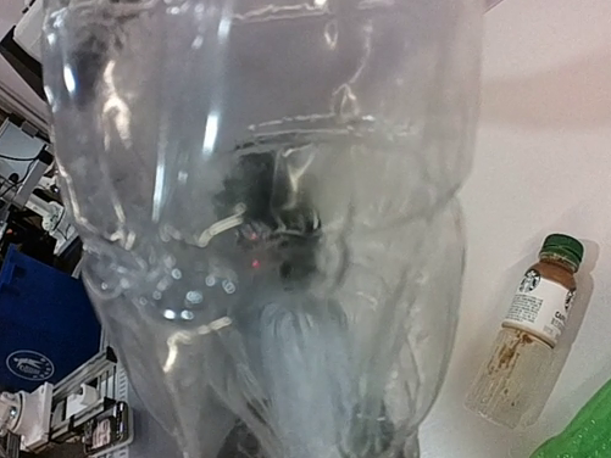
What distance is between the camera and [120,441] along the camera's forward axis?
1.918 ft

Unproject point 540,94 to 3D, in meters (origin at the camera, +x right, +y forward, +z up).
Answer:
(0.298, 0.448, 0.166)

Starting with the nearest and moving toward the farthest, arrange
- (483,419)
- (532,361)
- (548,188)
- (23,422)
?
(532,361)
(483,419)
(548,188)
(23,422)

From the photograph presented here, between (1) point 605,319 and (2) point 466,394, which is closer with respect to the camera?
(1) point 605,319

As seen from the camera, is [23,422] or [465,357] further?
[23,422]

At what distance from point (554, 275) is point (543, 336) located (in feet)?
0.17

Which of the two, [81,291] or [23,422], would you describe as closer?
[23,422]

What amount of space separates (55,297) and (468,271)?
45.67 inches

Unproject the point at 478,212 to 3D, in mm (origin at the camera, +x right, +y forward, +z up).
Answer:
(193, 438, 17)

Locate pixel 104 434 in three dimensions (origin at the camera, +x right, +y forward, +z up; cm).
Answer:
(-35.3, 61.8, -36.8)

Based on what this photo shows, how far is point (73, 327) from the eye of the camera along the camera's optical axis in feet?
3.58

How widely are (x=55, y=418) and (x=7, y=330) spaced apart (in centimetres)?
34.4

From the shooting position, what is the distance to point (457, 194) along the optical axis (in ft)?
1.52

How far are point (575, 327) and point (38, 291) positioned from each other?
4.178 ft

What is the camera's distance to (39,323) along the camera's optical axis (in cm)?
100.8

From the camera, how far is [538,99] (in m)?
0.45

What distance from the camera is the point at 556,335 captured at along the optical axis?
29.4cm

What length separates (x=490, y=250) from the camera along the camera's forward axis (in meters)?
0.41

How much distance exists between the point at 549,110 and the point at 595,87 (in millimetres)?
70

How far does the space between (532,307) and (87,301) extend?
125.9 cm

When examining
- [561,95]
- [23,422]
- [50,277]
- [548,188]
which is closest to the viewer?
[548,188]

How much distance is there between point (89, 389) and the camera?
742 millimetres

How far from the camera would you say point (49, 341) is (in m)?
1.03
